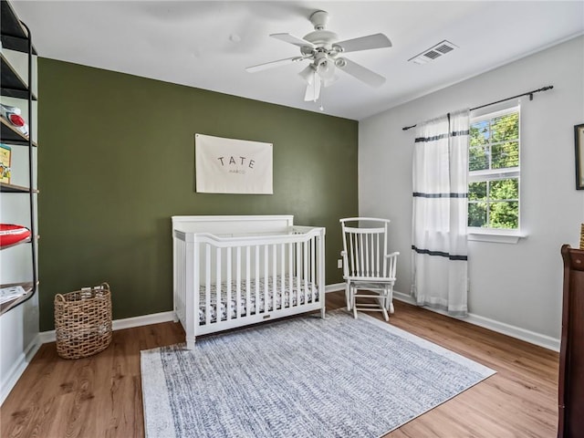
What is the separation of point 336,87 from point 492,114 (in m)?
1.53

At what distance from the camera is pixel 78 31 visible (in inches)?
82.6

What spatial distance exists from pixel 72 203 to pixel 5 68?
4.70 feet

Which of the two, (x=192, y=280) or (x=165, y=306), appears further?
(x=165, y=306)

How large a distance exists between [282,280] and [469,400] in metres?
1.62

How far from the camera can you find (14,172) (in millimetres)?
2113

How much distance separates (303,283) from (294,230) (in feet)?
2.24

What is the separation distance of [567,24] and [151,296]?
13.4ft

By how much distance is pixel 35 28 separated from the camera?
206 centimetres

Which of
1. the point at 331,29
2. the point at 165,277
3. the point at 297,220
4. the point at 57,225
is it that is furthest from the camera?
the point at 297,220

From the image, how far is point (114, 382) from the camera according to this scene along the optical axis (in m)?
1.88

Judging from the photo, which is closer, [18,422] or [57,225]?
[18,422]

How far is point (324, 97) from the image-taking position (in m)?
3.36

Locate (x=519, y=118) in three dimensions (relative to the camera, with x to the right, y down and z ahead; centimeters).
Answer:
(200, -89, 253)

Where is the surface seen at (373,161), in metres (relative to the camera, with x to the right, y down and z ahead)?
(1.14, -0.80, 4.03)

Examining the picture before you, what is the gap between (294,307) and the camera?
2811 millimetres

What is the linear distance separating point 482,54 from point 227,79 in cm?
230

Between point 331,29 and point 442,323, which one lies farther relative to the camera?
point 442,323

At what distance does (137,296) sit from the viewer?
2809mm

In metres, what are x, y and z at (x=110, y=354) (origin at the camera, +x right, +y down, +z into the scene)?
(-1.42, 1.06, 2.25)

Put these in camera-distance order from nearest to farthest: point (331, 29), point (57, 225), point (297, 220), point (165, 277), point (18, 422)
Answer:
point (18, 422), point (331, 29), point (57, 225), point (165, 277), point (297, 220)

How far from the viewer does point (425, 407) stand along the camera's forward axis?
5.35 feet

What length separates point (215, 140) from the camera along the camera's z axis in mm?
3164
